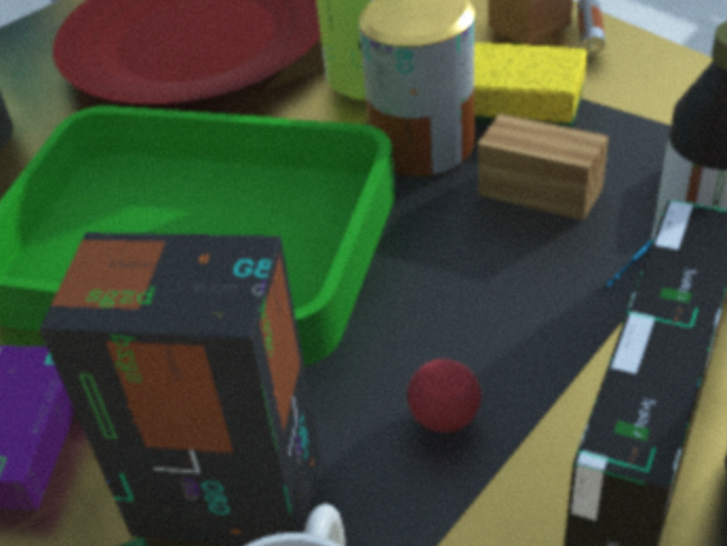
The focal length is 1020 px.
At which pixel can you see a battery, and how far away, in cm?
[591, 26], 82.2 cm

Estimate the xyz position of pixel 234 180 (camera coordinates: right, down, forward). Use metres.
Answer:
(-0.094, -0.067, 0.744)

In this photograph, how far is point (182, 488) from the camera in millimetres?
487

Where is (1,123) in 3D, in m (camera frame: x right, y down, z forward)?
(-0.287, -0.119, 0.798)

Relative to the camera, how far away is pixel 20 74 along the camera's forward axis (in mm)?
891

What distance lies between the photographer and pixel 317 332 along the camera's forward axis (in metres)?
0.59

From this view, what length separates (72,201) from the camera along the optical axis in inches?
29.24

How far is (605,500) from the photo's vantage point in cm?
44.3

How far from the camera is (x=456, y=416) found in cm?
54.0

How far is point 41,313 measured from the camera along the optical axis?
2.081 feet

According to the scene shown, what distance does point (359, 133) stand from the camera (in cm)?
71.2
